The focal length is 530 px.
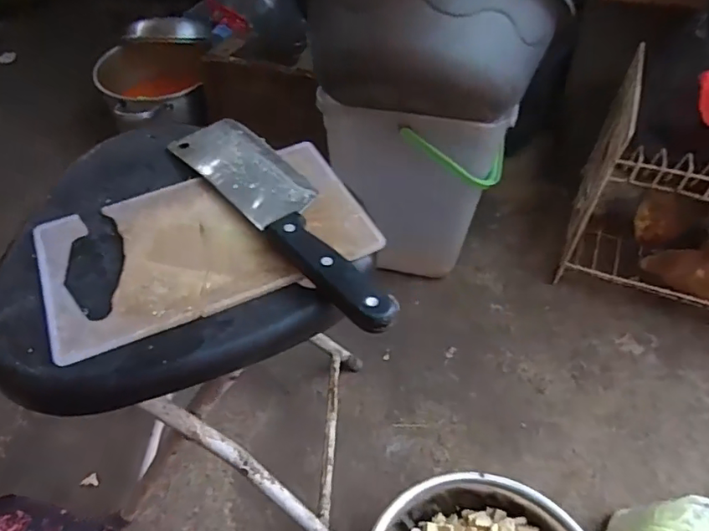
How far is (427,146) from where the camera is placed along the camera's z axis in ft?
2.359

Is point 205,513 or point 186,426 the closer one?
point 186,426

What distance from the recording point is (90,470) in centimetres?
72.0

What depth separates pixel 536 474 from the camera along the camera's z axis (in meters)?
0.729

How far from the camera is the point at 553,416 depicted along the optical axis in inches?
30.90

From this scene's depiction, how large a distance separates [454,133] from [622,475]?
507 millimetres

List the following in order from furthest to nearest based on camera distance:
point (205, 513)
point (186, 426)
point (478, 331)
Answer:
point (478, 331) → point (205, 513) → point (186, 426)

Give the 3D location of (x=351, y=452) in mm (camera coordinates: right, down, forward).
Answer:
(-5, 264, 745)

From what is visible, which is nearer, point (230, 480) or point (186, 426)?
point (186, 426)

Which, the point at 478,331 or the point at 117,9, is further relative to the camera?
the point at 117,9

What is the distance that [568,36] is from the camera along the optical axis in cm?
105.8

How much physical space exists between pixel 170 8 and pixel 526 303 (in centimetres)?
147.1

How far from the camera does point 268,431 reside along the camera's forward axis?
772 millimetres

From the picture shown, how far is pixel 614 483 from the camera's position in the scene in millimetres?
719

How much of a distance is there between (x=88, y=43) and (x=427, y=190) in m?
1.641

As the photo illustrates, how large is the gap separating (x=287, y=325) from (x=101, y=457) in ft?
1.761

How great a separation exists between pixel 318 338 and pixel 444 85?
1.209 feet

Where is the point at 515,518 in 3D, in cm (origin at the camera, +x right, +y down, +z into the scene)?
(18.5, 29.4, 63.0)

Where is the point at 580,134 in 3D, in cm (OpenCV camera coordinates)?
(42.6, -25.0, 104.1)

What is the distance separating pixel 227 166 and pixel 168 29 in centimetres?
93.5

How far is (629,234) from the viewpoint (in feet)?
3.087

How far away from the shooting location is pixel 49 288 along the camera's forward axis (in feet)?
1.173

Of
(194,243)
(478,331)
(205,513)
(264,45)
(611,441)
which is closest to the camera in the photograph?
(194,243)
